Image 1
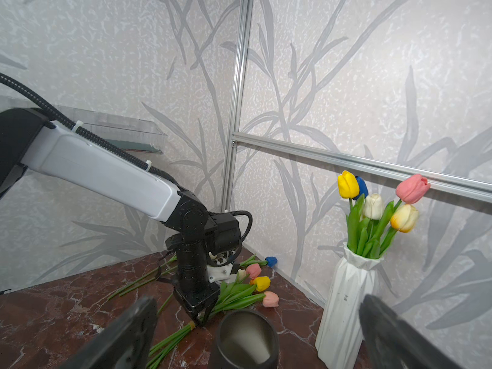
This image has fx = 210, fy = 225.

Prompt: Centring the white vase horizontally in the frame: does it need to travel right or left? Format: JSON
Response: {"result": "left"}

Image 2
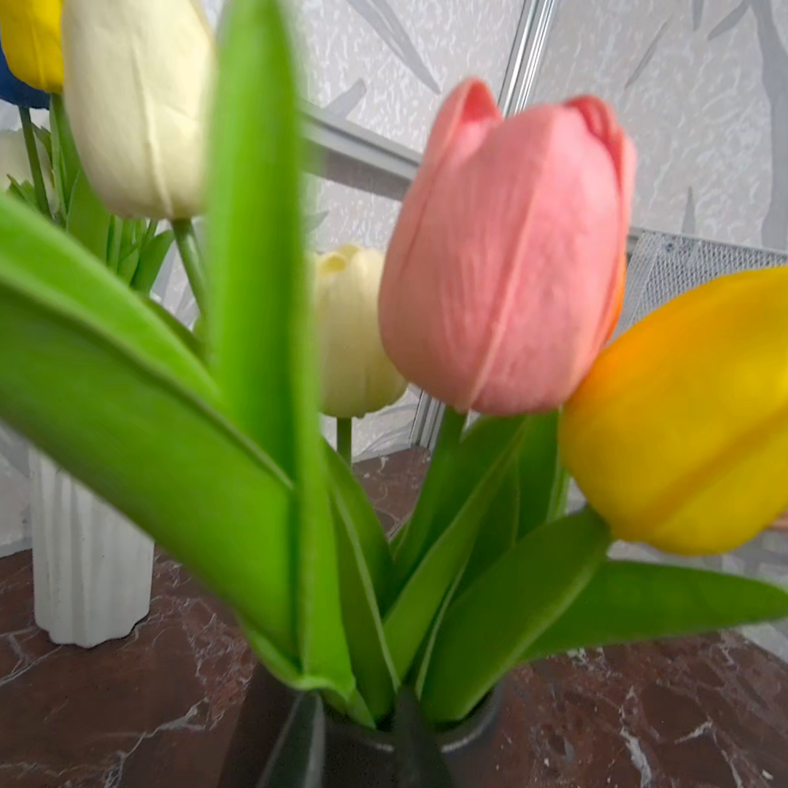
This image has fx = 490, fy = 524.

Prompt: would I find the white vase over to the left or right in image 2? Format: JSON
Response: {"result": "left"}

